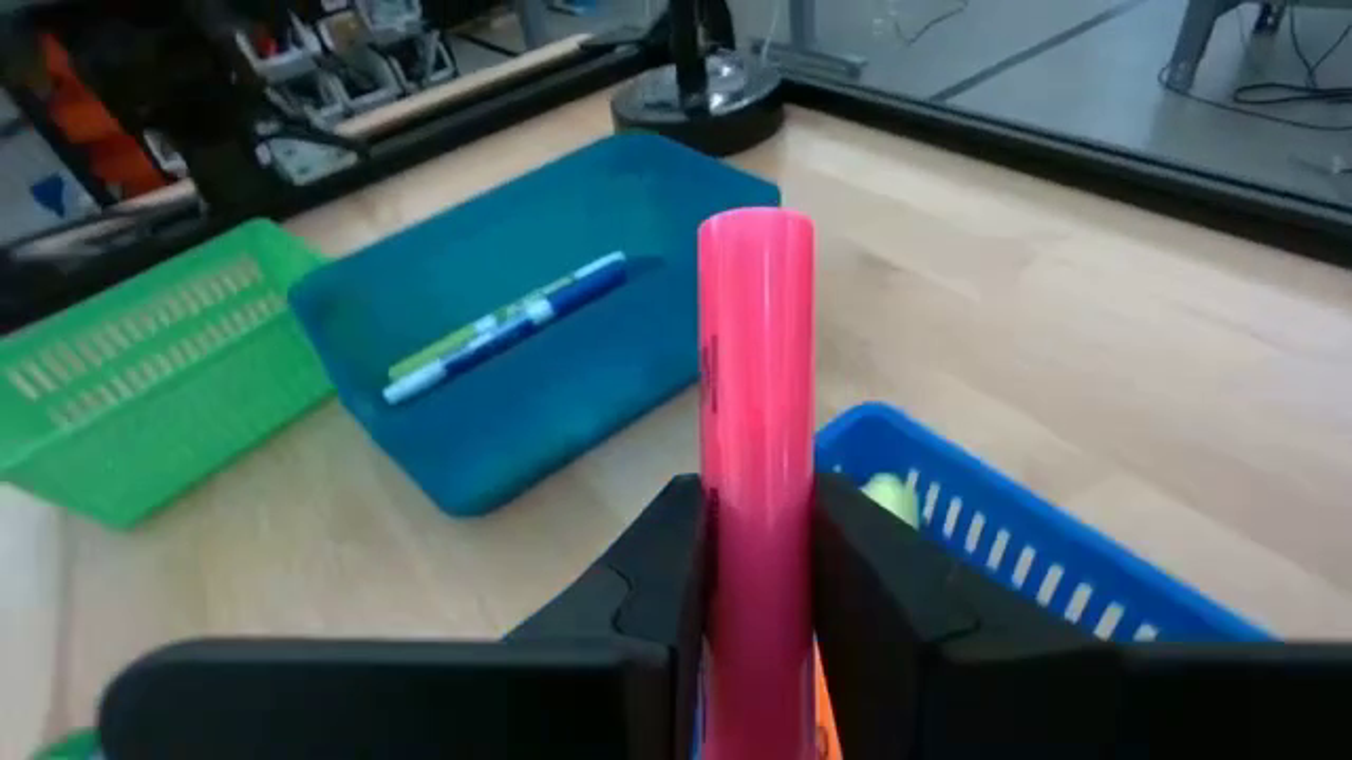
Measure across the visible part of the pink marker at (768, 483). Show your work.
Real span ~ 1.6 cm
Edge pixels: (702, 484), (812, 483)
Span in pixels = sqrt((812 - 702)**2 + (484 - 483)**2) = 110 px
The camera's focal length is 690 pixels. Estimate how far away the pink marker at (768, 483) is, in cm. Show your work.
Distance = focal length * real span / span in pixels = 690 * 1.6 / 110 = 10.0 cm
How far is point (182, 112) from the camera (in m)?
0.45
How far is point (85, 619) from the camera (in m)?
0.26
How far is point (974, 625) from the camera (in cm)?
6.1
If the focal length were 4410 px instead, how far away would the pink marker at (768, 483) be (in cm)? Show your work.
Distance = focal length * real span / span in pixels = 4410 * 1.6 / 110 = 64.1 cm
